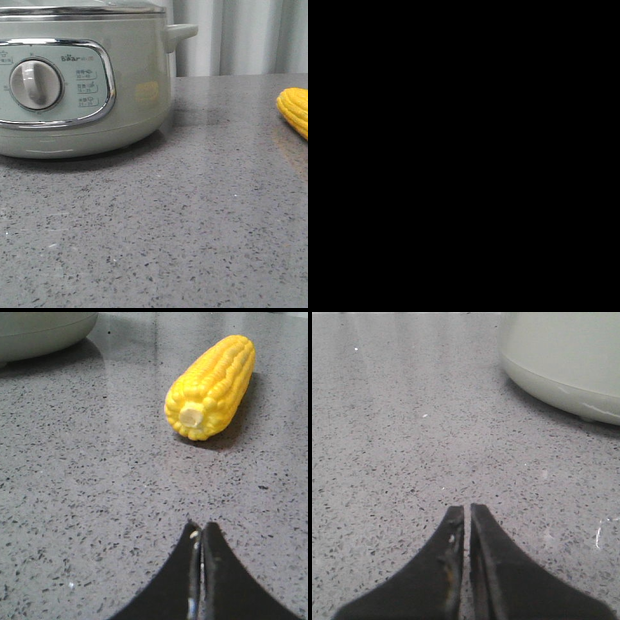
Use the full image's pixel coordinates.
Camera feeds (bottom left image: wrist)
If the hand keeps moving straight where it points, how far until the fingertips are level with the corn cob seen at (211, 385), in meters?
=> Estimated 0.111 m.
